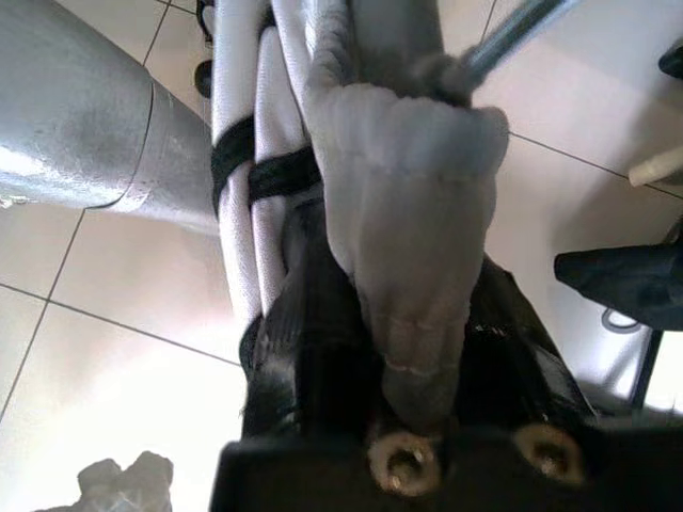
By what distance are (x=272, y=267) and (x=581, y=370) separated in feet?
2.735

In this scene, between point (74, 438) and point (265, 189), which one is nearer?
point (265, 189)

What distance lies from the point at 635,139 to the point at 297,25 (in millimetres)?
952

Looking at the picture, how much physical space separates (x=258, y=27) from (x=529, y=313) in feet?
0.278

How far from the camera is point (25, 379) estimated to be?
2.444ft

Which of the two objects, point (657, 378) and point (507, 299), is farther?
point (657, 378)

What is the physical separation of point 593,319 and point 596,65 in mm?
495

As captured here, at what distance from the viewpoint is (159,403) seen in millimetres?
751

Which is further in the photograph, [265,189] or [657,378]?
[657,378]

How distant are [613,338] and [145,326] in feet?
2.764

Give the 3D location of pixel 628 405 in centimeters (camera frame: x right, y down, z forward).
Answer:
(50.6, 27.7, 76.5)

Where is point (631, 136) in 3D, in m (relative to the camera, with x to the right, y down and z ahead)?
(0.556, -0.224, 0.830)

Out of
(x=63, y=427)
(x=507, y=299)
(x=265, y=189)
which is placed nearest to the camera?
(x=507, y=299)

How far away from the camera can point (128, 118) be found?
219 mm

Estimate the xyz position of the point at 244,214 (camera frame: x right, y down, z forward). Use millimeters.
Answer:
(-22, -8, 94)

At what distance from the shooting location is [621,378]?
76.9 centimetres

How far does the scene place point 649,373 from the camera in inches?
30.29

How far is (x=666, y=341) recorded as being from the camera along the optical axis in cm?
78.2

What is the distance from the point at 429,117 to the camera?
2.69 inches

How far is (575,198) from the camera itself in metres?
0.811

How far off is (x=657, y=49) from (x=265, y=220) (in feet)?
3.508

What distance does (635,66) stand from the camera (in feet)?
2.776

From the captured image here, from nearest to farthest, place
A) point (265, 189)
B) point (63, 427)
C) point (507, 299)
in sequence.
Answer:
point (507, 299)
point (265, 189)
point (63, 427)
